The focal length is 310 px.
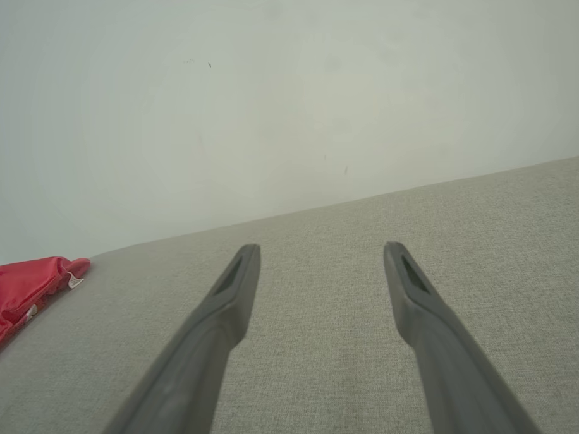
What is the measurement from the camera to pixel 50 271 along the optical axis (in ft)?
1.621

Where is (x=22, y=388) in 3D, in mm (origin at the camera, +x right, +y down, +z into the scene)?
(-272, 174, 323)

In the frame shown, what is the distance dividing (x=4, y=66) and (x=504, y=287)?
0.985 meters

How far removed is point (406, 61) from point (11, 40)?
780mm

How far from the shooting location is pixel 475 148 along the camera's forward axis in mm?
521

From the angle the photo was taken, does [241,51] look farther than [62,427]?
Yes

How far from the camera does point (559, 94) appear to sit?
449mm

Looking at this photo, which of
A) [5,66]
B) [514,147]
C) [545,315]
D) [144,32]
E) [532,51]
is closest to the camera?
[545,315]

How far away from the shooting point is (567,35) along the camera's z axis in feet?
1.373

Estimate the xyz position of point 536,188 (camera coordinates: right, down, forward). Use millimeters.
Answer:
(273, -34, 308)

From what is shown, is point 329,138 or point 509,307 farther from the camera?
point 329,138

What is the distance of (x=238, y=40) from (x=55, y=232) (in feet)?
2.391

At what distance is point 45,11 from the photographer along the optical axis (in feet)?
2.117

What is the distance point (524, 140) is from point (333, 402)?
21.67 inches

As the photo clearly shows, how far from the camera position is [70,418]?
0.858ft

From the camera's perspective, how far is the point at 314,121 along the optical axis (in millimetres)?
588

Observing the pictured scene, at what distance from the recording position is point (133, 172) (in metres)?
0.750

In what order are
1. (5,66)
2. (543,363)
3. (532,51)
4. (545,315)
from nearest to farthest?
(543,363)
(545,315)
(532,51)
(5,66)

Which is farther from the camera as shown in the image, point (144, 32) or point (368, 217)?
point (144, 32)

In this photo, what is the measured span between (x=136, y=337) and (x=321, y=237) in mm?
221

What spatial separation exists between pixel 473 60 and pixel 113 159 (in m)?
0.745

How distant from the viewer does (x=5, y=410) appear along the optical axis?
30.4cm

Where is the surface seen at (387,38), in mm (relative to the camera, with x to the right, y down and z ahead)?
(157, -287, 498)
